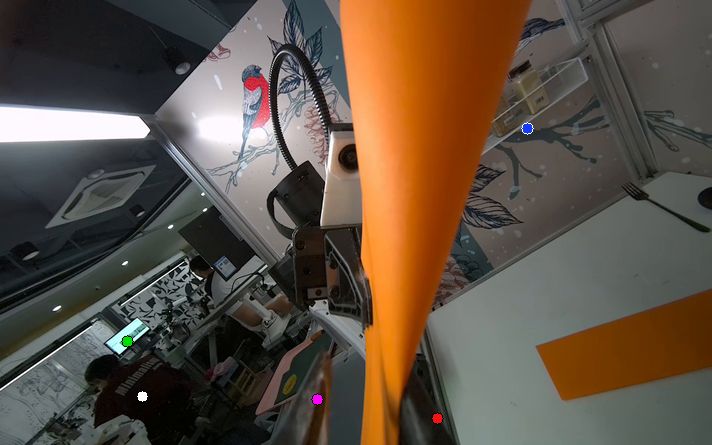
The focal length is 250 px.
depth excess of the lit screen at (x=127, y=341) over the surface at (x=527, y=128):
82in
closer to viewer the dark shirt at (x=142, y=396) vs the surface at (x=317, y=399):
The surface at (x=317, y=399)
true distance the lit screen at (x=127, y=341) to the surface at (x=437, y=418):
155in
